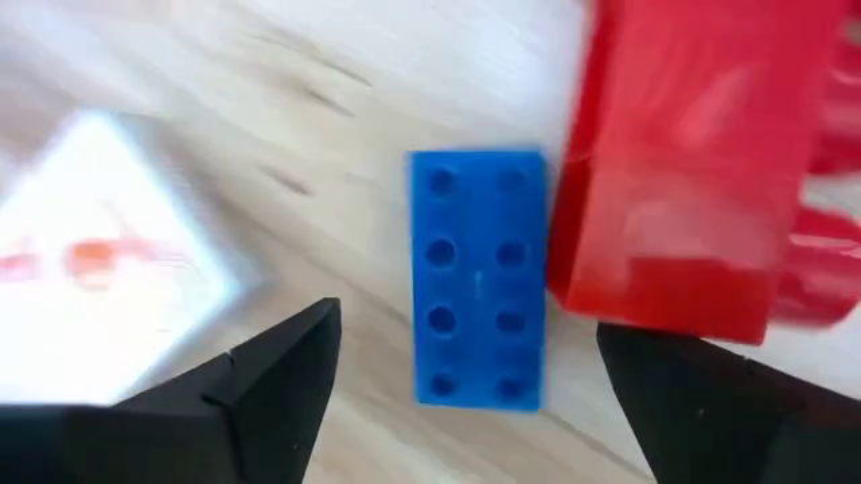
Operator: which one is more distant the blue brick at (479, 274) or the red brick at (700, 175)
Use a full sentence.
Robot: Comparing how far the blue brick at (479, 274) and the red brick at (700, 175) are from the camera, the farther is the blue brick.
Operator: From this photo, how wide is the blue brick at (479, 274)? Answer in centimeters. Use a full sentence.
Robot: The span of the blue brick at (479, 274) from edge to edge is 3.1 centimetres.
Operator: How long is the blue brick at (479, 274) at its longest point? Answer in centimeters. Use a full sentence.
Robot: The longest visible dimension of the blue brick at (479, 274) is 6.2 centimetres.
